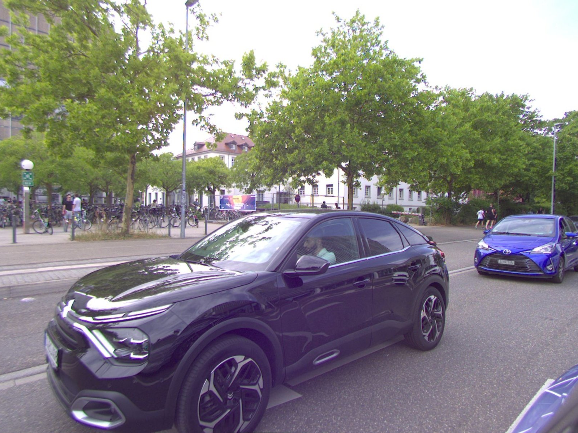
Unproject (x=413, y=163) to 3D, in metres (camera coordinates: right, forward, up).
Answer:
(6.16, 18.20, 2.54)

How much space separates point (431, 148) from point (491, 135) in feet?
37.8

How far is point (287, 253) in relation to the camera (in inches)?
174

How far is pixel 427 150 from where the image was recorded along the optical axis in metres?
19.2

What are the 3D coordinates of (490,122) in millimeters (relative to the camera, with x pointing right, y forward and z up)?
(15438, 28414, 6936)

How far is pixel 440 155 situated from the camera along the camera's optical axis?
1903 centimetres

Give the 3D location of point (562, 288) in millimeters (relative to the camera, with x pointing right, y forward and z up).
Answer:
(5357, 7390, -1366)

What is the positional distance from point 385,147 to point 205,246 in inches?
754

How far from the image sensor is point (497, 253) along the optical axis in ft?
27.9

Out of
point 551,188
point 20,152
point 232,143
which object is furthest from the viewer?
point 232,143

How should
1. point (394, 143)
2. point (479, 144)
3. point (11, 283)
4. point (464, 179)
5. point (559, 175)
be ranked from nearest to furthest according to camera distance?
point (11, 283) < point (394, 143) < point (479, 144) < point (559, 175) < point (464, 179)

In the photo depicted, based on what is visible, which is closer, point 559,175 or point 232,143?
point 559,175

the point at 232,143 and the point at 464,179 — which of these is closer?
the point at 464,179

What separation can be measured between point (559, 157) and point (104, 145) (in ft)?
115

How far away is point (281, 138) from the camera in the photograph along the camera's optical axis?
18.8m

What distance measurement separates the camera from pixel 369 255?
4376 millimetres

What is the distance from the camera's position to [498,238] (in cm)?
878

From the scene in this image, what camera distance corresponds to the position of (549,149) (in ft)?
124

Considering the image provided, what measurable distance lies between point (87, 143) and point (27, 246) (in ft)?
13.4

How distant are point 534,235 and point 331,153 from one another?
10452 millimetres

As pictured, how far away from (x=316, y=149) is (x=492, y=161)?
1624 cm

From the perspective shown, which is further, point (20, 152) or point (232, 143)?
point (232, 143)

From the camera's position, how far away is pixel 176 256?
3.66 meters
